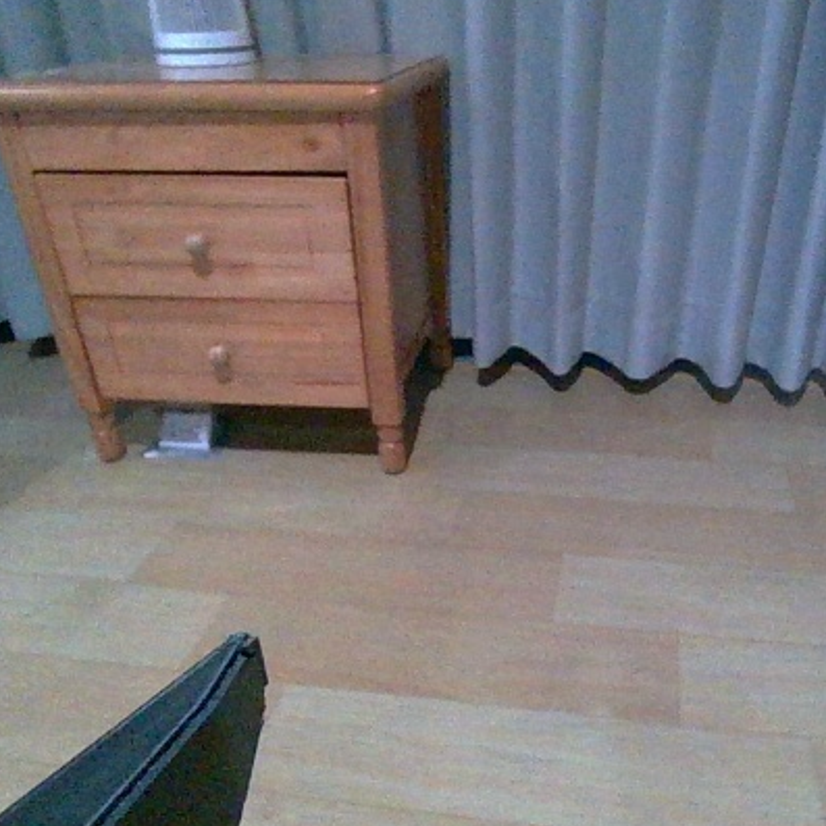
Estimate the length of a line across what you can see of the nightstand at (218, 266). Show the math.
True size ≈ 53.6 cm
Edges: (38, 269), (446, 263)
Size in pixels = √((446 - 38)² + (269 - 263)²) = 408 px
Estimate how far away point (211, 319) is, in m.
1.009
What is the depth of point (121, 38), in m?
1.075
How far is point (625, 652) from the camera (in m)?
0.859
